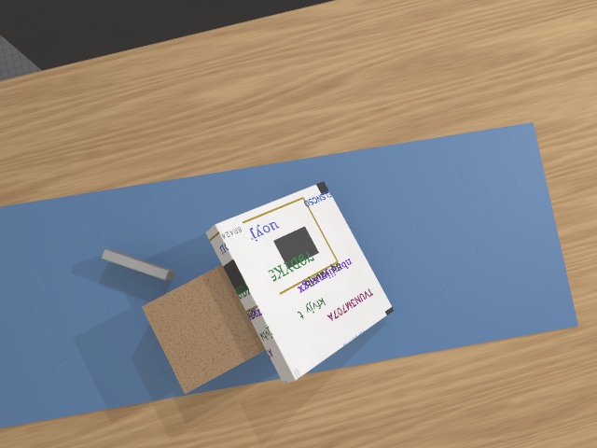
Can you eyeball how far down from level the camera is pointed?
84°
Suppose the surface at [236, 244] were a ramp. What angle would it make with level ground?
34°
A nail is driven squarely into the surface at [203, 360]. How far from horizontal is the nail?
90°
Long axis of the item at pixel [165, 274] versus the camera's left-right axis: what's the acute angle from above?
19°
